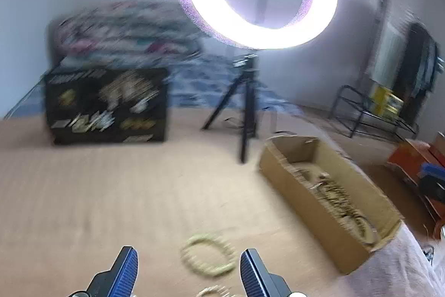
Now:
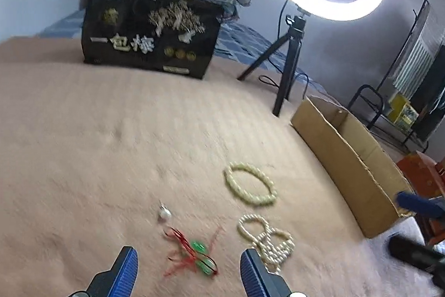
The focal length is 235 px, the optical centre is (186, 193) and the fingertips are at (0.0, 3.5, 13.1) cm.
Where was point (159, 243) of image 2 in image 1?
out of view
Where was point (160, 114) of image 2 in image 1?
[123, 197]
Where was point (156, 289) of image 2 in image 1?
out of view
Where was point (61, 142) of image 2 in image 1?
[40, 241]
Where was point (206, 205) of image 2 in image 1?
[167, 286]
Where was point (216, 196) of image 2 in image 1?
[175, 276]
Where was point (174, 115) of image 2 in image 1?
[136, 196]
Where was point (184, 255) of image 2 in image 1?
out of view
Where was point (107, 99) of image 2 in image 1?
[75, 187]
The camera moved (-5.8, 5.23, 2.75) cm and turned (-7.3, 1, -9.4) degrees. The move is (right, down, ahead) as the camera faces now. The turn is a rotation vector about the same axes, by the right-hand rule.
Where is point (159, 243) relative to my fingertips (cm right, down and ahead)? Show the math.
Same point in image 1: out of view, so can't triangulate
Estimated depth ≈ 18.7 cm
Right of the camera = (x − centre x) × depth / focal length = (159 − 186) × 18.7 / 235 = -2.1 cm
Down from the camera = (y − centre y) × depth / focal length = (243 − 193) × 18.7 / 235 = 4.0 cm
From the fingertips = (right, down, depth) − fingertips = (-2.1, 4.0, 18.7) − (0.0, 3.5, 13.1) = (-2.1, 0.5, 5.6) cm
Between the fingers? no
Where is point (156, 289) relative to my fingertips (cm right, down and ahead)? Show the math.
Same point in image 1: out of view, so can't triangulate
Estimated depth ≈ 16.4 cm
Right of the camera ≈ -2.3 cm
Down from the camera ≈ 7.1 cm
From the fingertips = (right, down, depth) − fingertips = (-2.3, 7.1, 16.4) − (0.0, 3.5, 13.1) = (-2.3, 3.6, 3.3) cm
Between the fingers? no
